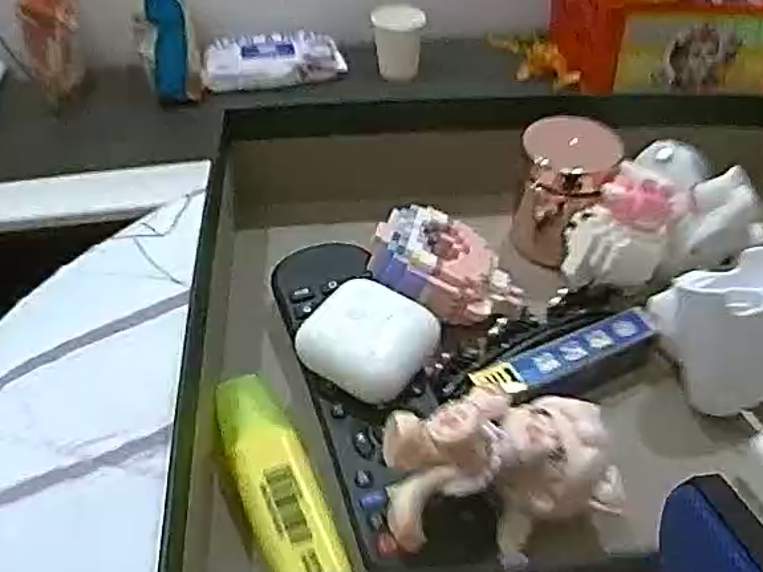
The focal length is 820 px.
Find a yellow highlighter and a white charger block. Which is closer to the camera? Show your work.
Yellow highlighter: at (301, 544), depth ~ 24.7 cm
White charger block: at (368, 340), depth ~ 27.9 cm
Compare the depths: 24.7 < 27.9
Closer to the camera: yellow highlighter
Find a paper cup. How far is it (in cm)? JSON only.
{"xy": [397, 23], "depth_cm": 108.4}
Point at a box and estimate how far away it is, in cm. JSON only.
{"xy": [625, 47], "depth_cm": 99.6}
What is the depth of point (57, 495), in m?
0.278
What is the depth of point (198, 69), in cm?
110.3
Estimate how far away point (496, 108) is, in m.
0.371
